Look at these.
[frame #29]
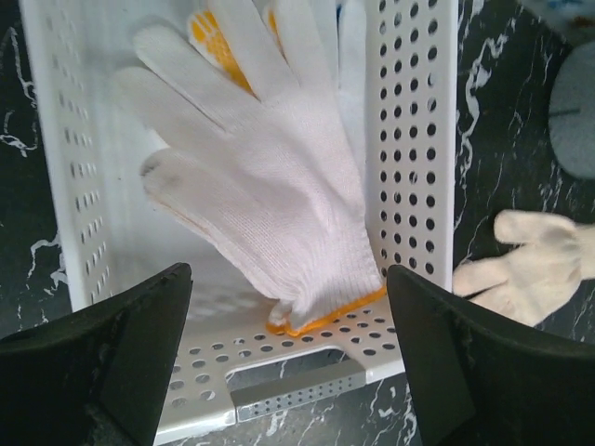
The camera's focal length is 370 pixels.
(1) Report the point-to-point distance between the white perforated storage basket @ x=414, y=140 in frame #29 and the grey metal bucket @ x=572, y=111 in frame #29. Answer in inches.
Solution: ~8.3 in
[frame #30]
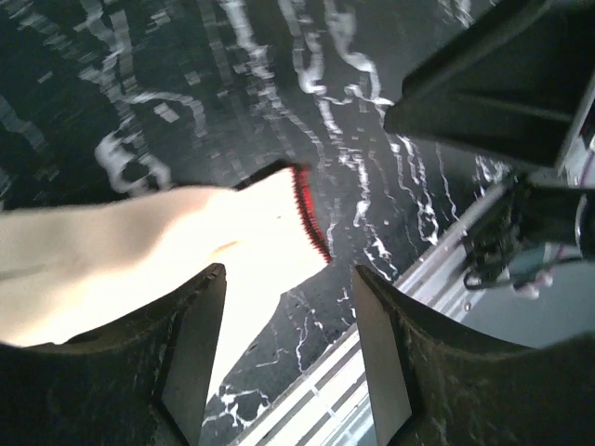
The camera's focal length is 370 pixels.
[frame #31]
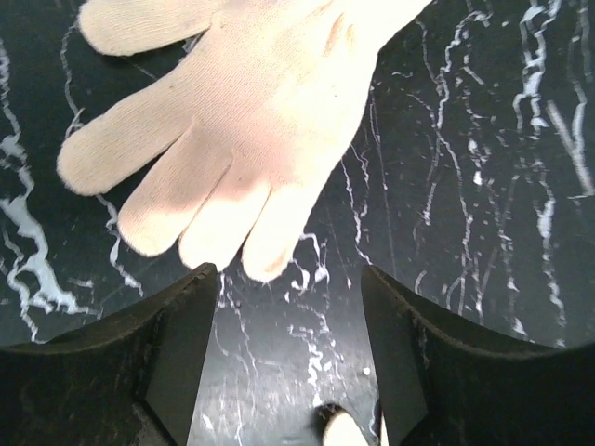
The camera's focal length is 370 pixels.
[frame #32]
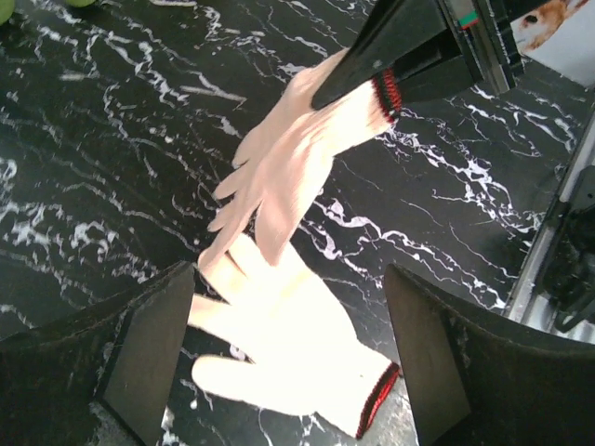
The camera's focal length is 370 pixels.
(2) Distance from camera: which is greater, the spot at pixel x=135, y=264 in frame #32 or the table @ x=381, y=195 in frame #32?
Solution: The table @ x=381, y=195 in frame #32
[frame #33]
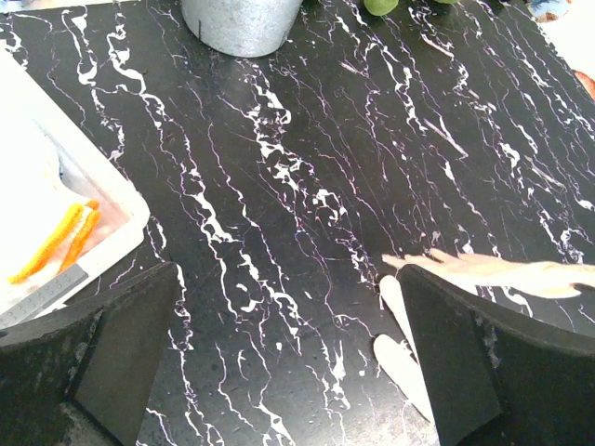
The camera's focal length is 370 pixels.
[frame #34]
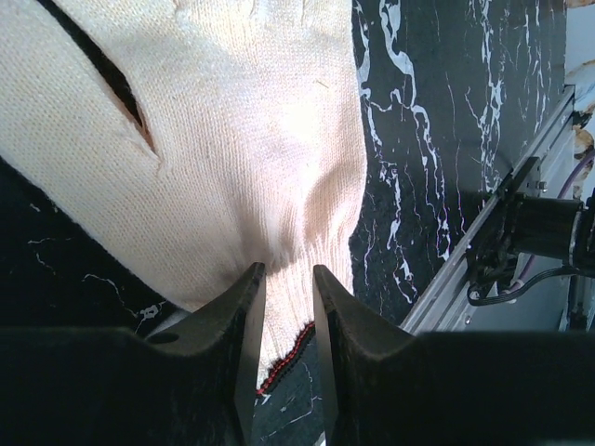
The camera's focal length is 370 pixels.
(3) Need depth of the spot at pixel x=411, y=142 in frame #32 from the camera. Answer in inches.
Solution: ~17.5 in
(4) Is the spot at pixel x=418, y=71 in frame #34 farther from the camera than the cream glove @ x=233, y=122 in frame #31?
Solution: Yes
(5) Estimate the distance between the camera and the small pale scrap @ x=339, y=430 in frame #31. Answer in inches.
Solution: ~8.9 in
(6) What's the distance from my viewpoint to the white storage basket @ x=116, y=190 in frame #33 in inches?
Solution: ~11.4 in
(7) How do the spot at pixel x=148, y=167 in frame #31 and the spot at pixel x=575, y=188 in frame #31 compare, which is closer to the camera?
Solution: The spot at pixel x=148, y=167 in frame #31
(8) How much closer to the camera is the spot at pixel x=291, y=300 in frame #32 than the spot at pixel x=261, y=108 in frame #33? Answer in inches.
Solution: 4.1 in
